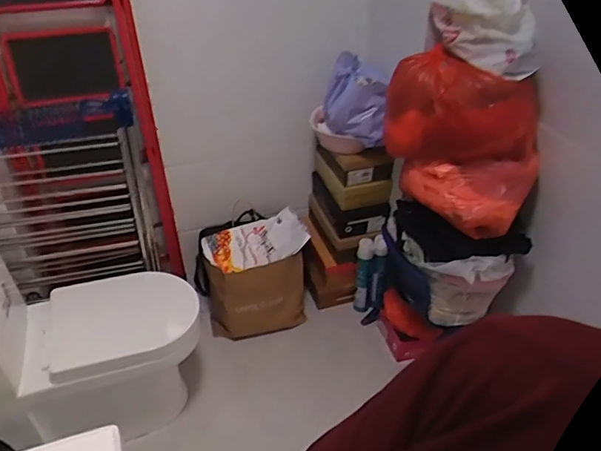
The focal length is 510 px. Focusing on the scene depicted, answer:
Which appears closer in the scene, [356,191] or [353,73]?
[353,73]

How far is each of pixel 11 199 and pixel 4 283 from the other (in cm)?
23.9

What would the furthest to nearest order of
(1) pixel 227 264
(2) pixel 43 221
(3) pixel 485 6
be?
(1) pixel 227 264
(2) pixel 43 221
(3) pixel 485 6

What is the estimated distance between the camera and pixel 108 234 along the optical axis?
152.7cm

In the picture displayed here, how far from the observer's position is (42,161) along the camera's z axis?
1401 millimetres

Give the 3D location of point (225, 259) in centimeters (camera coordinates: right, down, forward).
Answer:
(-24.9, 11.5, 170.9)

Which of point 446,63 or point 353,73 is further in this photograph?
point 353,73

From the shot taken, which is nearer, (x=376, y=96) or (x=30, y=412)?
(x=30, y=412)

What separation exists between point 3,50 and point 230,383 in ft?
3.888

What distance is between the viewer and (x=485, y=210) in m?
1.349

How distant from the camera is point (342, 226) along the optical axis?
180.8 centimetres

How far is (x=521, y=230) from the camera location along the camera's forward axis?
1536mm

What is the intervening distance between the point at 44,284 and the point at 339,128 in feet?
3.421

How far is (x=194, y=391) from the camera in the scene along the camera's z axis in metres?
1.653

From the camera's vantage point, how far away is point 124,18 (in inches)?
55.94

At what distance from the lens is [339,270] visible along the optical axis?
1903 millimetres

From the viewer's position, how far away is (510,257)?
1.481m

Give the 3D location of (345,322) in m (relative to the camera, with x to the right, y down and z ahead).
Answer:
(0.167, 0.358, 1.901)

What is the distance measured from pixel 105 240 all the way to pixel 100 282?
5.13 inches

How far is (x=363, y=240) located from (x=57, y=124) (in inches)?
40.74

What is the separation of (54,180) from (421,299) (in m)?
1.097

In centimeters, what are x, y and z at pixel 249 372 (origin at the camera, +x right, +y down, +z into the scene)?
(-17.6, 50.6, 176.8)

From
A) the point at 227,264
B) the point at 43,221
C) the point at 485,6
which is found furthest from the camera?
the point at 227,264
